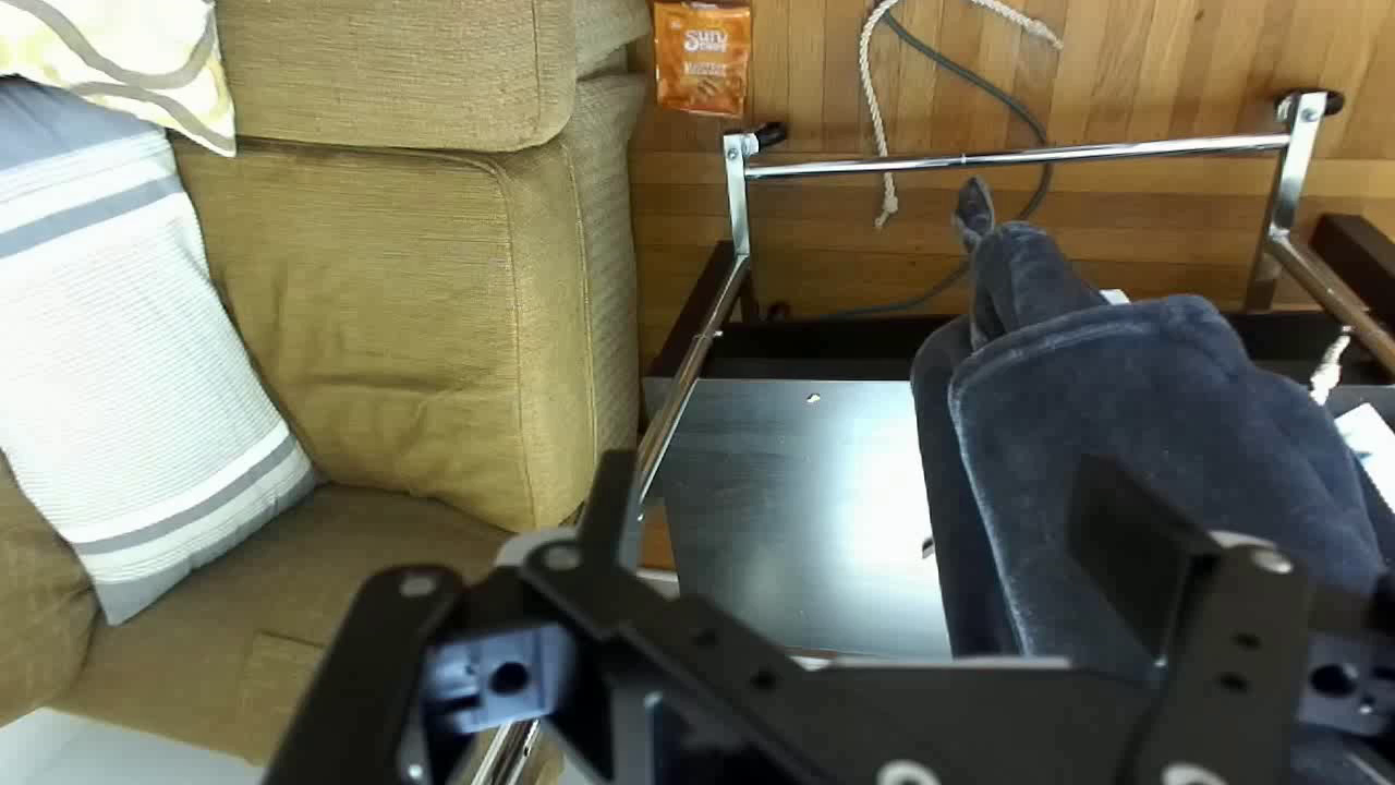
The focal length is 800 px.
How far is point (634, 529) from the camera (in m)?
0.145
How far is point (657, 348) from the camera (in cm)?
143.1
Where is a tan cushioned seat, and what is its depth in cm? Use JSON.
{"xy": [443, 74], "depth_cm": 78.2}
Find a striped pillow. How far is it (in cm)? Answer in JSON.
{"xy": [147, 443], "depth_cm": 97.2}
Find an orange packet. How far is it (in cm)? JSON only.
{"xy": [710, 56], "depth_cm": 115.5}
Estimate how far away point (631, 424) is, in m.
1.359
